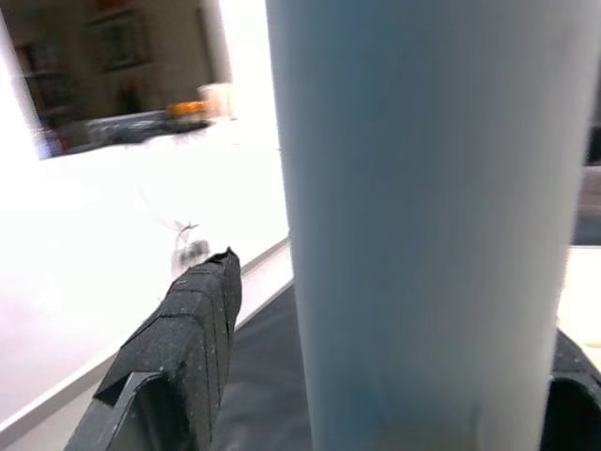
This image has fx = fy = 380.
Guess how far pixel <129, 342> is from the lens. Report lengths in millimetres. 65 millimetres.
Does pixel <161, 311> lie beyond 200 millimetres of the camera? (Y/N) N.
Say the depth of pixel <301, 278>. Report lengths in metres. 0.063 metres.
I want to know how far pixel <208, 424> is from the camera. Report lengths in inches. 2.8 inches.
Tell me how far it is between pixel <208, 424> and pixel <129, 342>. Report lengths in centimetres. 2.2 centimetres.
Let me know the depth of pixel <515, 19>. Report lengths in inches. 1.7 inches.
